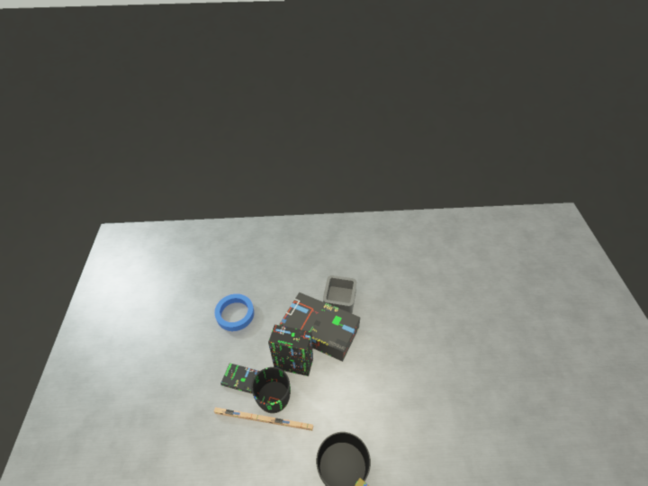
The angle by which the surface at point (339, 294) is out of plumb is 90°.
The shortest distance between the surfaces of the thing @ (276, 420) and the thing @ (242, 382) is 4.9 centimeters.
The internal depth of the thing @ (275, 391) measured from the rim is 6.9 centimeters.
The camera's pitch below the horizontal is 50°.
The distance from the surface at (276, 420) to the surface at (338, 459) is 16.1 centimeters.
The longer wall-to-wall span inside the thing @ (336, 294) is 7.4 centimeters.
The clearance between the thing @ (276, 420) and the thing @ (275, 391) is 0.9 centimeters.
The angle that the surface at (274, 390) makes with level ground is 0°.
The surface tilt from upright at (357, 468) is 90°.
